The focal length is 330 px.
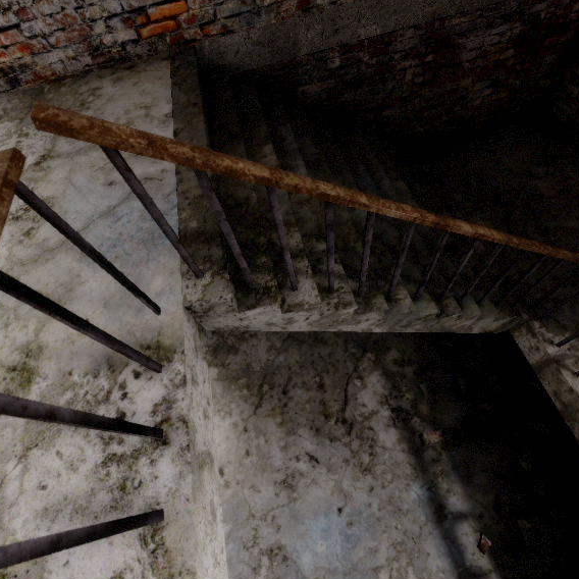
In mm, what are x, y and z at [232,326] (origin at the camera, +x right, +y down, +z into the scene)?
(-303, 194, 1731)

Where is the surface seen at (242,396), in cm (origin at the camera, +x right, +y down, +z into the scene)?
(-68, 150, 469)

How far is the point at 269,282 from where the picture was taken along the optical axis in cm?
167

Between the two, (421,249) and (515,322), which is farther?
(515,322)

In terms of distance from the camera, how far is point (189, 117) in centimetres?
210

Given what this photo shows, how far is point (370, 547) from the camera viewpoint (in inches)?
148

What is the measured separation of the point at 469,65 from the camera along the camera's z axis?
3291mm

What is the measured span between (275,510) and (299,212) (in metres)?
3.65

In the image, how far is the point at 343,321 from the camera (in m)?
2.01

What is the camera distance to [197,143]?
1.96m

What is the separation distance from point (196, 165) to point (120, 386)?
0.92 metres

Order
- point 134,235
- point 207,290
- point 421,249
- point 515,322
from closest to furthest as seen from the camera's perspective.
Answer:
point 207,290 → point 134,235 → point 421,249 → point 515,322

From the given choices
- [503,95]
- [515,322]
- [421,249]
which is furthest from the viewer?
[503,95]

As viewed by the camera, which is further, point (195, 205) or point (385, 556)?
point (385, 556)

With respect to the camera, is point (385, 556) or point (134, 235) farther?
point (385, 556)

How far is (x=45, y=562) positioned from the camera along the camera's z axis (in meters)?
1.06

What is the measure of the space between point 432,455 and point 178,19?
5.13 meters

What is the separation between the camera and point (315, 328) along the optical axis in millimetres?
2011

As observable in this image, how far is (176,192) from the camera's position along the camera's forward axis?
1.78 metres

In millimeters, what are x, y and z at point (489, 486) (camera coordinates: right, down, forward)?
(2275, 2239, 3890)

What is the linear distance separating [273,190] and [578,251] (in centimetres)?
345

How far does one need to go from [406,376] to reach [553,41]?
4.06 metres

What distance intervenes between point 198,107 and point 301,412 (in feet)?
12.5
